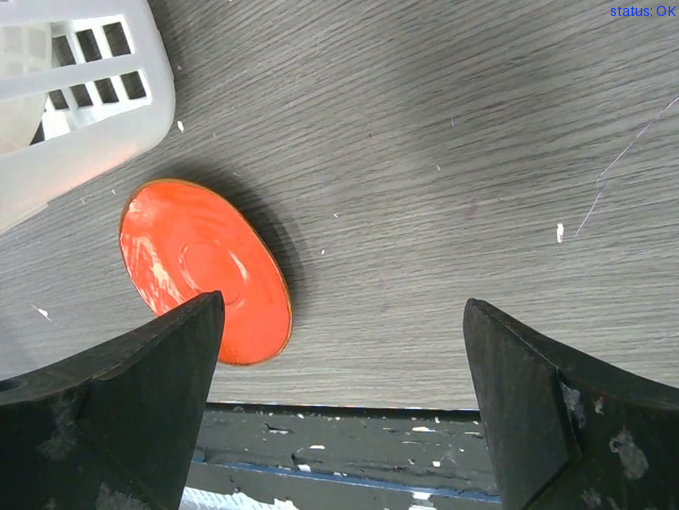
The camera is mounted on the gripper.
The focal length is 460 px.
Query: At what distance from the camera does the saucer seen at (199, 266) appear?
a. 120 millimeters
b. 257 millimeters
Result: b
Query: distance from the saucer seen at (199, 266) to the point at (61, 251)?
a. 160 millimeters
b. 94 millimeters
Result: a
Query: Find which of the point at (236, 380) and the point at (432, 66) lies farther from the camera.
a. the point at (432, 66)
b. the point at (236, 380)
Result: b
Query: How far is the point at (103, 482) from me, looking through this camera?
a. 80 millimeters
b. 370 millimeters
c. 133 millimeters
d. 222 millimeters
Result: a
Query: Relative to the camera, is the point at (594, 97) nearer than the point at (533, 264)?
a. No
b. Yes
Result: b
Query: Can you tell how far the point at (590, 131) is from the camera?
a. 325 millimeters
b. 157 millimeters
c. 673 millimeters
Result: b
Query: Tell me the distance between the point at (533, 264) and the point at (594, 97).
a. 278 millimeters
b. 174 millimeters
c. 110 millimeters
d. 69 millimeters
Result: d
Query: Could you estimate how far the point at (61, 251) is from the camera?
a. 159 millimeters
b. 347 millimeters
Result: b
